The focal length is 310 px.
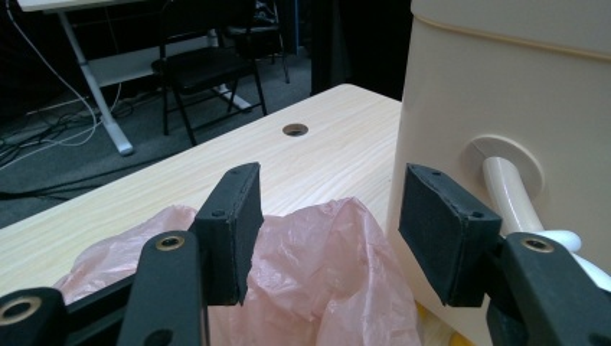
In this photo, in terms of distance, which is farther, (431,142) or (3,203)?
(3,203)

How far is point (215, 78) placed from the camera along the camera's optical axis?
141.1 centimetres

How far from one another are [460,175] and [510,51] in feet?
0.23

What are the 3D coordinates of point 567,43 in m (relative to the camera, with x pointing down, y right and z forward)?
(-0.048, 0.097, 0.115)

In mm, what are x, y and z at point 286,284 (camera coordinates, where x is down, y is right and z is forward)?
(80, -14, 226)

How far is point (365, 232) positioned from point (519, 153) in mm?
90

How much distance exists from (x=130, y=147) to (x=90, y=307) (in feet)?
5.99

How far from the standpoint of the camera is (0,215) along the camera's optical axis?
1320 mm

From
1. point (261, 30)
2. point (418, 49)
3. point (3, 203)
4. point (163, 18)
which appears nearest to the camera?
point (418, 49)

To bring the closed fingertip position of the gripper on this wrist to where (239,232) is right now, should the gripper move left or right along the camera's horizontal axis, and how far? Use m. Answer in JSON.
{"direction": "left", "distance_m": 0.026}

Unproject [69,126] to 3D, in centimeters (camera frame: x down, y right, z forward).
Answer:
(-29.0, -144.2, 190.0)

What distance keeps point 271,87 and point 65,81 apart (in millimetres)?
1234

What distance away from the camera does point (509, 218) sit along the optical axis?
4.52 inches

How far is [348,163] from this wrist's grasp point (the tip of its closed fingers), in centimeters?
41.3

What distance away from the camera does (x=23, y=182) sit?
4.894 feet

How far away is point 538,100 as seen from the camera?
12.3cm

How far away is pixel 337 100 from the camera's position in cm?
71.1

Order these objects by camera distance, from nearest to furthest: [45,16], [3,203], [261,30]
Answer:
[3,203], [45,16], [261,30]

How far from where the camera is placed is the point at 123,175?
1524 millimetres

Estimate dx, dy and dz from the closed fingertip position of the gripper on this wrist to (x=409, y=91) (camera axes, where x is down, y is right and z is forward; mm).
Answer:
(-54, 50, 63)

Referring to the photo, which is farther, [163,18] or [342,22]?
[342,22]

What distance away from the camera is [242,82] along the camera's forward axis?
7.550 ft

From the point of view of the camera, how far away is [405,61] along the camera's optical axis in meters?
1.45

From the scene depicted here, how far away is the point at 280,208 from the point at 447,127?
0.31 meters

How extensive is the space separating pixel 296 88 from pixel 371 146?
1.80 m

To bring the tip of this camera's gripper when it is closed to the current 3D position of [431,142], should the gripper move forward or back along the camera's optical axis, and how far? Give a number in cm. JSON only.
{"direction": "forward", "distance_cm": 6.3}

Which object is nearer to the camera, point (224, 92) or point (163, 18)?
point (163, 18)
